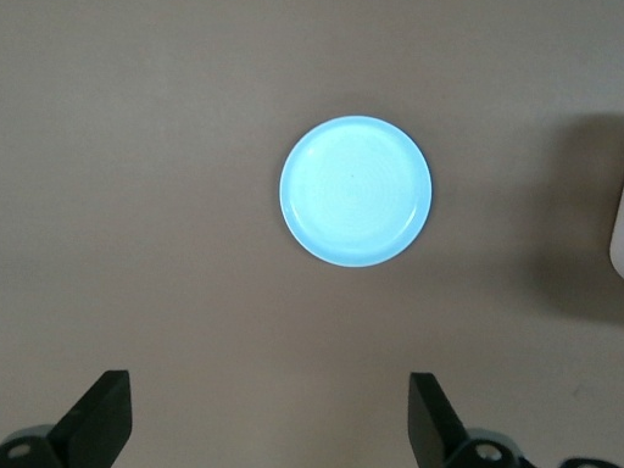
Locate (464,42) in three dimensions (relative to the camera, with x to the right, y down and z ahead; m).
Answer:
(0.182, -0.229, 0.560)

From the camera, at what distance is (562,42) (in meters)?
0.554

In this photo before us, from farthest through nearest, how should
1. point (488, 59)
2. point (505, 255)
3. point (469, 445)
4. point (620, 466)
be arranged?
point (620, 466) > point (505, 255) > point (488, 59) > point (469, 445)

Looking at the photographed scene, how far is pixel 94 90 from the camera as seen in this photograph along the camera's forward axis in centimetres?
59.4

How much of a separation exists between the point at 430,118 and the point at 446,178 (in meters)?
0.076

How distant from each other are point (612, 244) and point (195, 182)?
52.2cm

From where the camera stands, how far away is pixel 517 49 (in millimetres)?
558

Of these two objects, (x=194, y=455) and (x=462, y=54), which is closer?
(x=462, y=54)

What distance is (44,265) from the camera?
0.640 metres

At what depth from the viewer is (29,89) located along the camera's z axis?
1.962 ft

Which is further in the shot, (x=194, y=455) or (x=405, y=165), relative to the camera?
(x=194, y=455)

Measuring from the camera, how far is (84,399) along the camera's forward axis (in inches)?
5.10

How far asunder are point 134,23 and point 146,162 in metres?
0.174

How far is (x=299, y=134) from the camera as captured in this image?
0.591 metres

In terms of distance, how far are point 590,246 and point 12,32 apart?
2.568 ft

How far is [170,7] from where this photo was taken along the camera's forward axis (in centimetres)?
57.1

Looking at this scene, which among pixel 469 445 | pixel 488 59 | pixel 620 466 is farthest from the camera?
pixel 620 466

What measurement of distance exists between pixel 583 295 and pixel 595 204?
117 millimetres

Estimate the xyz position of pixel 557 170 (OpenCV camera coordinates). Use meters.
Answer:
(0.300, -0.078, 0.581)

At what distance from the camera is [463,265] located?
608 millimetres

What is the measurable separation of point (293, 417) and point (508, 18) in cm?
57.9

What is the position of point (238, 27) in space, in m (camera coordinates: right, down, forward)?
(-0.091, -0.255, 0.571)

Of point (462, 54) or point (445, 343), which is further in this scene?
point (445, 343)
